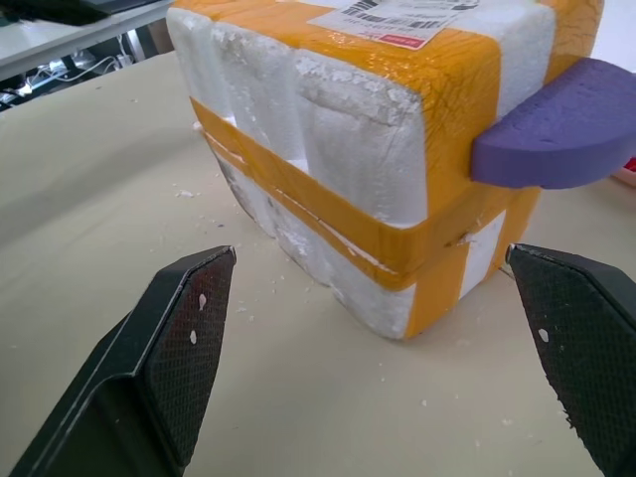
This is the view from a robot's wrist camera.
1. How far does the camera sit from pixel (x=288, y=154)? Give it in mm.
Looks like 231 millimetres.
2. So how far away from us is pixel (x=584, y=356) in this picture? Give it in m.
It's about 0.072 metres away.
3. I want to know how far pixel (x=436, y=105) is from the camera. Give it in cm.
I'd estimate 14.0 centimetres.
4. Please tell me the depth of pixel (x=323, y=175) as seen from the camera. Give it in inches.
About 8.1 inches.
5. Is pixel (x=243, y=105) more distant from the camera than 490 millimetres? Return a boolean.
False
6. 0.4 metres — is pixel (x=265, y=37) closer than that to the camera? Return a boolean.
True
